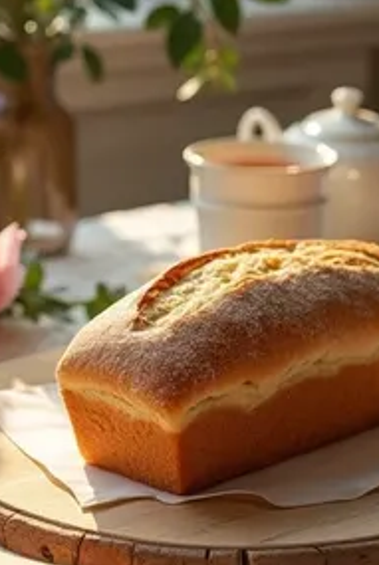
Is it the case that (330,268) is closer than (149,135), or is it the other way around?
(330,268)

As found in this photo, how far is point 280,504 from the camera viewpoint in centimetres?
119

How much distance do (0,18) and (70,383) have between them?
65 centimetres

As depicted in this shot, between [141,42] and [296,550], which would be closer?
[296,550]

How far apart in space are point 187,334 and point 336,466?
13cm

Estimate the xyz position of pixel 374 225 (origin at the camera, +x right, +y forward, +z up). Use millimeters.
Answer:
(163, 1759, 51)

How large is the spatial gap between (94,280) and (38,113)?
17 cm

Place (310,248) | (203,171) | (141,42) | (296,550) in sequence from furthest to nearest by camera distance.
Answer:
(141,42), (203,171), (310,248), (296,550)

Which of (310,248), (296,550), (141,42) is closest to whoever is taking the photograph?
(296,550)

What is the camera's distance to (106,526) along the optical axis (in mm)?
1152

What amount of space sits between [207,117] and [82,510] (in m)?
1.42

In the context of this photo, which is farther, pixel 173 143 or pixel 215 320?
pixel 173 143

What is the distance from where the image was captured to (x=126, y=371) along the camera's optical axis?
47.1 inches

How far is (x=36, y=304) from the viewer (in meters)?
1.62

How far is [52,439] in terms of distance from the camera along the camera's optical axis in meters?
1.28

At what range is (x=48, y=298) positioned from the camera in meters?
1.62

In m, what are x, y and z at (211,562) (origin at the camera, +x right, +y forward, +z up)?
(0.01, 1.11, -0.16)

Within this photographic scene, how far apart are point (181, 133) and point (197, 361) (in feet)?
4.50

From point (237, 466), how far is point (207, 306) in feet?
0.33

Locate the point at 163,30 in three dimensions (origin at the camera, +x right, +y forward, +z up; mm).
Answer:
(-31, 2390, 303)

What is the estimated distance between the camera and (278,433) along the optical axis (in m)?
1.24

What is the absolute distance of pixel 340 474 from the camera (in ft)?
4.06

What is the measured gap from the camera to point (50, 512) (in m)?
1.17
